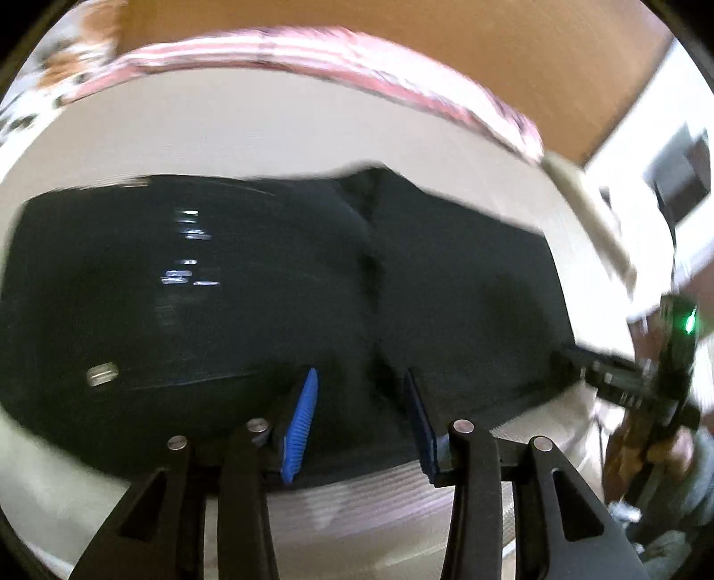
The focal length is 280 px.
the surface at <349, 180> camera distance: 21.6 cm.
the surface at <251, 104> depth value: 26.7 cm.
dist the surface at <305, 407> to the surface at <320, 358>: 5.3 cm.
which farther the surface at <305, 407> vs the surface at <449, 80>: The surface at <449, 80>.
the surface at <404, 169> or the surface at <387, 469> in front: The surface at <387, 469>.
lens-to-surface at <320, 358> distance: 14.8 cm.
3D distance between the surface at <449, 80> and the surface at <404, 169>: 30.1 cm.
